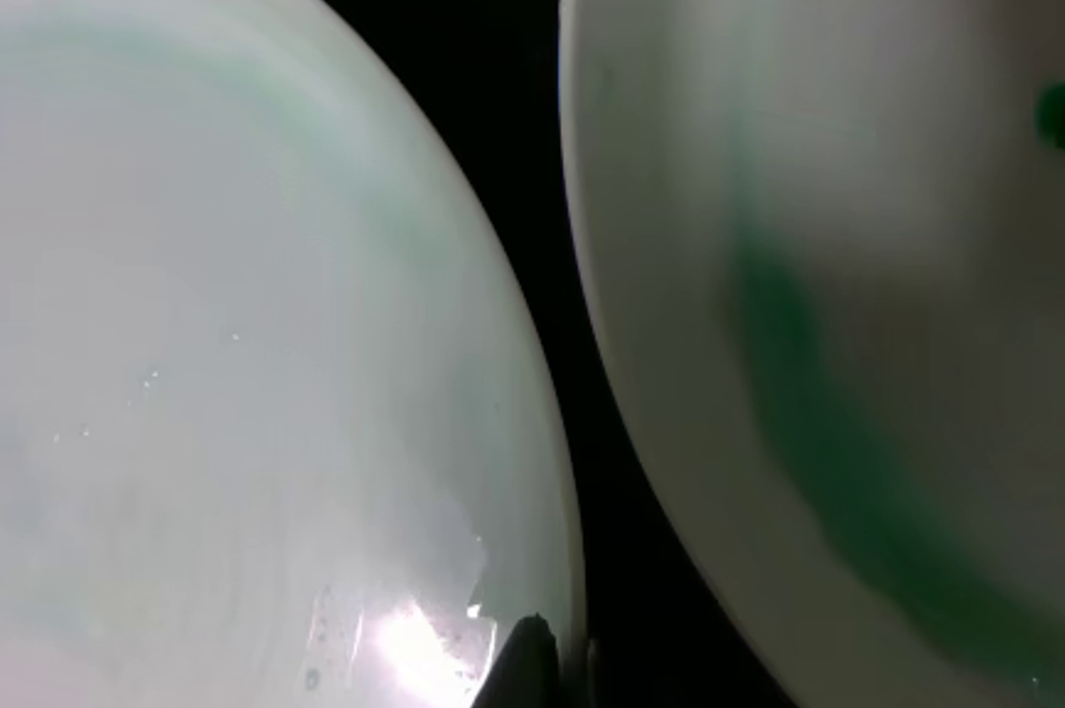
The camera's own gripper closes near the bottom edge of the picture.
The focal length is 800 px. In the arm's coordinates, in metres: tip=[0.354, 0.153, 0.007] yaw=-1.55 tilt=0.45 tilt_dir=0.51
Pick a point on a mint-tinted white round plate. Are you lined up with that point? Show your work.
Mint-tinted white round plate: pixel (170, 406)
Where the gripper would land: (569, 653)
Offset right in the picture: about -0.061 m
Offset up in the picture: about 0.031 m
Picture right, in the arm's axes = (cos(yaw), sin(yaw)) = (cos(-1.55), sin(-1.55)) = (0.021, -1.000)
Picture up, in the arm's axes = (-sin(yaw), cos(yaw)) = (1.000, 0.021)
Move = offset right * picture right + offset up * picture up = -0.061 * (0.021, -1.000) + 0.031 * (1.000, 0.021) = (0.030, 0.062) m
New position = tip + move = (0.354, 0.153) + (0.030, 0.062) = (0.384, 0.215) m
Length of the move = sqrt(0.030^2 + 0.062^2) = 0.069 m
Lined up (within 0.02 m)? 0.069 >= 0.02, so no
